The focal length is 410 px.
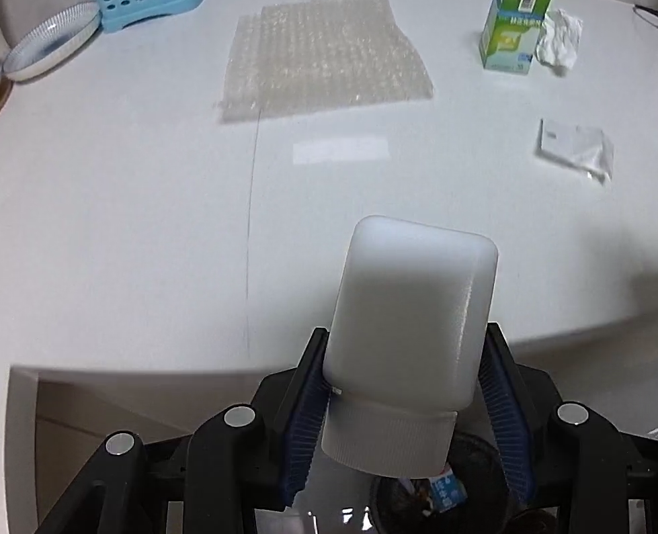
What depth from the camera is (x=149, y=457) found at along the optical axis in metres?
0.08

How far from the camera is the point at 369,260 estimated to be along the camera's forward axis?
102mm

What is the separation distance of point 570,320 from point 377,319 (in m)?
0.20

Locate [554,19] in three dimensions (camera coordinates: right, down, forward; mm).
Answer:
(230, -265, 333)

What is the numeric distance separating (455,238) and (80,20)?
677 millimetres

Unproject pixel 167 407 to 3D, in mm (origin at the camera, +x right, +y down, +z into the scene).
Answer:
(-181, 152, 409)

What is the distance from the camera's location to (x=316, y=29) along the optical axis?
405 mm

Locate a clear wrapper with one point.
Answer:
(576, 146)

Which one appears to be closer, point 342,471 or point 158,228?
point 158,228

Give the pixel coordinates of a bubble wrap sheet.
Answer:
(326, 48)

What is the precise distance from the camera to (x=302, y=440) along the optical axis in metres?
0.08

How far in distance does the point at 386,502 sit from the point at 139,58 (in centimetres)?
93.7

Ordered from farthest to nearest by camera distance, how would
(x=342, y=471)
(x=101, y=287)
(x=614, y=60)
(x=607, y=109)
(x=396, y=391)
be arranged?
(x=342, y=471), (x=614, y=60), (x=607, y=109), (x=101, y=287), (x=396, y=391)

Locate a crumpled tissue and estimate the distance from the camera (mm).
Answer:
[562, 39], 332 mm

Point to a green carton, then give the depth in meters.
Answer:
(518, 19), 0.298 meters

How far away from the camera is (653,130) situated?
0.31 m

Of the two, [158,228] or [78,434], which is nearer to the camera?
[158,228]

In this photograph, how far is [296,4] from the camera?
0.44 meters

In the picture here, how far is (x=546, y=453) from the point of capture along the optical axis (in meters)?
0.07

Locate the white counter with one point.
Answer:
[138, 217]

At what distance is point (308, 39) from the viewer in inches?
15.55

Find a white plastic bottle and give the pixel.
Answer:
(414, 324)

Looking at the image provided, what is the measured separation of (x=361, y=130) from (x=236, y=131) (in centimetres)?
10.5
